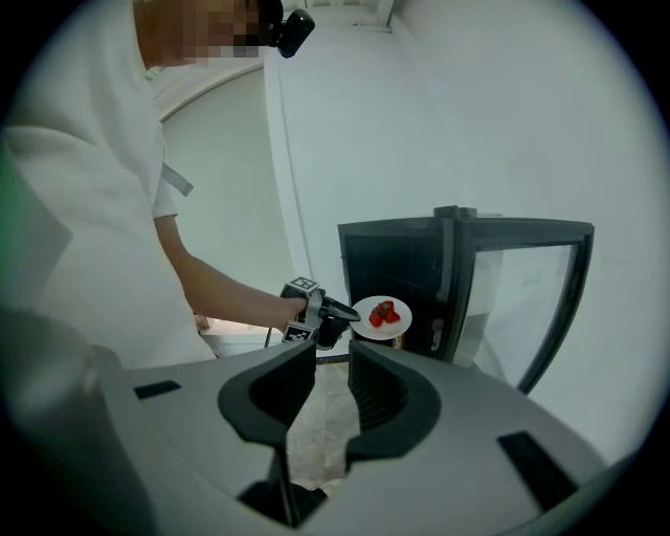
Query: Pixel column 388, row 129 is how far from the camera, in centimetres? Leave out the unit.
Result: 72.0
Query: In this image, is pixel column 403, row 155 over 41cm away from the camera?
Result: Yes
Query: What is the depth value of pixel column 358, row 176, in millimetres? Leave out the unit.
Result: 805
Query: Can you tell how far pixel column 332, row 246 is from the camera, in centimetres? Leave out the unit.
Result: 92.2
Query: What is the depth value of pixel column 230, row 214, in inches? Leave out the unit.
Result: 38.6
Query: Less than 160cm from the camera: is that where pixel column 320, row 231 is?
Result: Yes
